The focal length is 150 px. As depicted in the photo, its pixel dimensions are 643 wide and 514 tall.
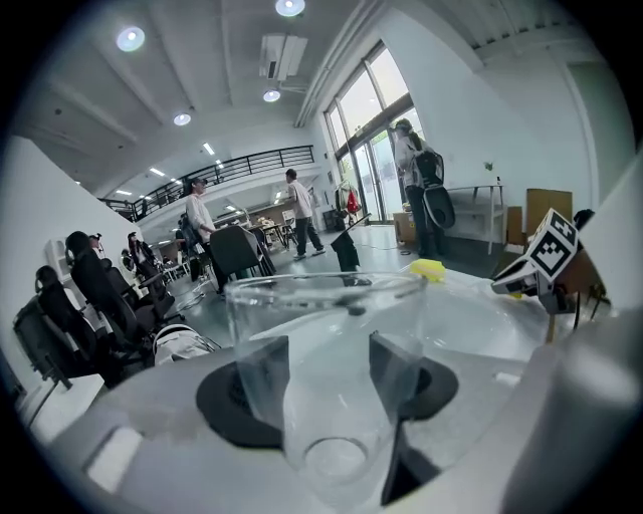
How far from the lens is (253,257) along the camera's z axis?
4.321 ft

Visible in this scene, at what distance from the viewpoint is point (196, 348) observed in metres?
0.533

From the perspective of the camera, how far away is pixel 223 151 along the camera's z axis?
4.381 m

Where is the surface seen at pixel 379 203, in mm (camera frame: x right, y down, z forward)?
(1382, -1586, 3718)

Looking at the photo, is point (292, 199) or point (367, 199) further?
point (367, 199)

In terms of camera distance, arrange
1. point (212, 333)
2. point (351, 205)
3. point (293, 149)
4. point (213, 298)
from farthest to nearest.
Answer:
point (293, 149) → point (351, 205) → point (213, 298) → point (212, 333)

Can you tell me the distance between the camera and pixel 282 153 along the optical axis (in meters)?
4.810

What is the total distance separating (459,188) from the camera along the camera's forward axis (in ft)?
5.511

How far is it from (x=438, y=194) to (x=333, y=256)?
168.8 centimetres

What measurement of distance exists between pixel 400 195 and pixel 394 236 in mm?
1170

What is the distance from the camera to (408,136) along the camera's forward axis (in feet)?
3.810

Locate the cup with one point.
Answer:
[324, 332]

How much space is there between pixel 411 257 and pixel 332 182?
4.325 metres

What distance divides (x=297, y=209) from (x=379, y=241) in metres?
1.567

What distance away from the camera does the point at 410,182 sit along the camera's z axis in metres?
1.355

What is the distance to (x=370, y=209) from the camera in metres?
4.190

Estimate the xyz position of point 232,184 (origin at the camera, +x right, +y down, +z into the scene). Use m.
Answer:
(-3.252, -2.739, 4.384)

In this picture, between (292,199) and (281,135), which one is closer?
(292,199)
